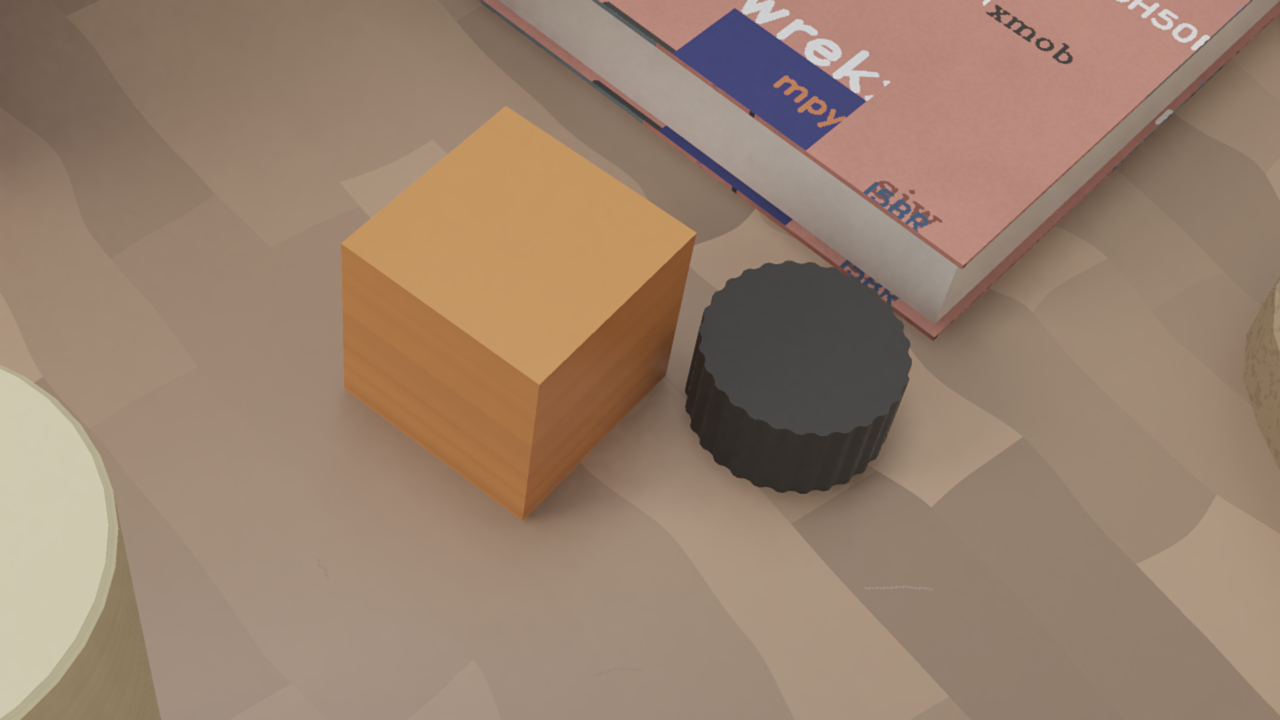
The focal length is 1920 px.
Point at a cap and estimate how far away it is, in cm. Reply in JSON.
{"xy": [796, 376], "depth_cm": 27.0}
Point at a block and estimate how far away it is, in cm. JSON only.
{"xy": [511, 308], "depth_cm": 24.8}
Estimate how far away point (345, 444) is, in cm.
27.3
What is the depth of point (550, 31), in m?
0.32
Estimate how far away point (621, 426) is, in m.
0.28
